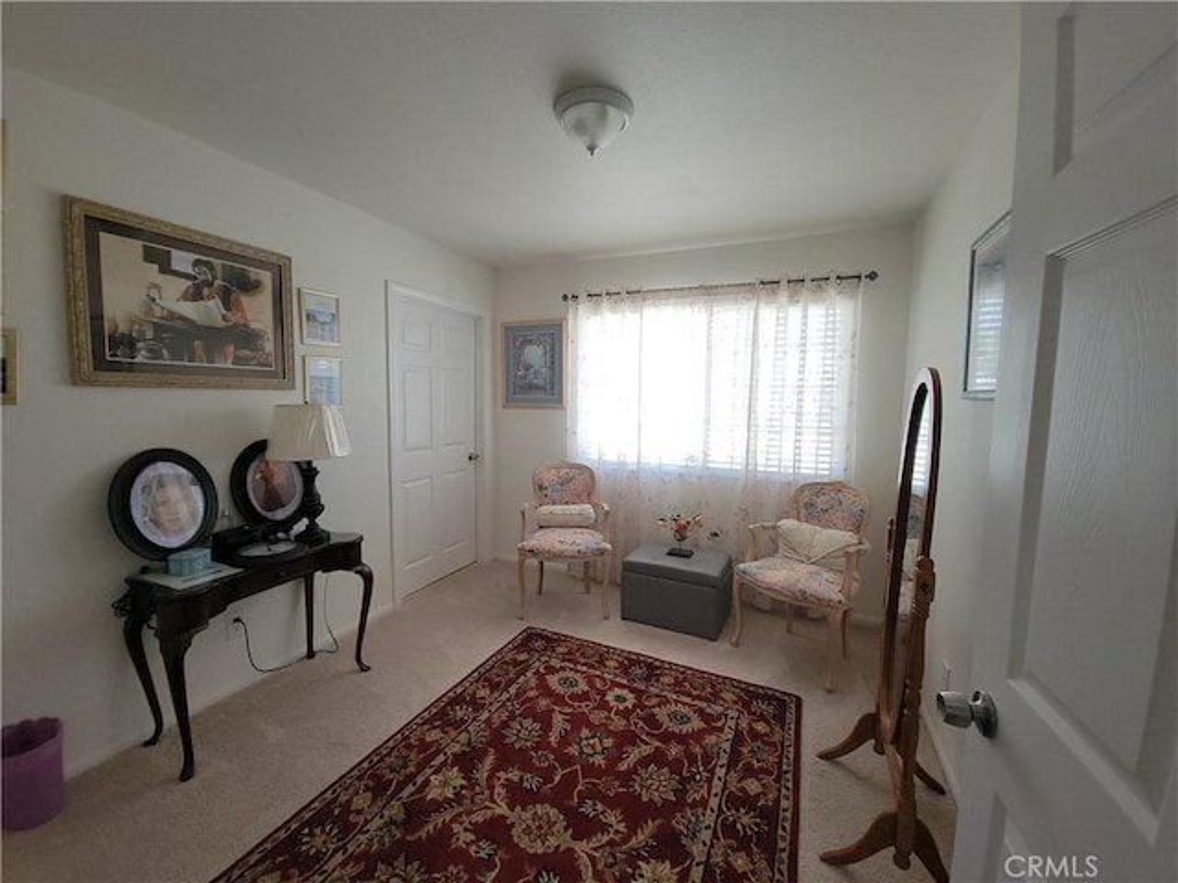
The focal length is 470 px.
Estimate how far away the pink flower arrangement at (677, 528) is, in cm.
311.7
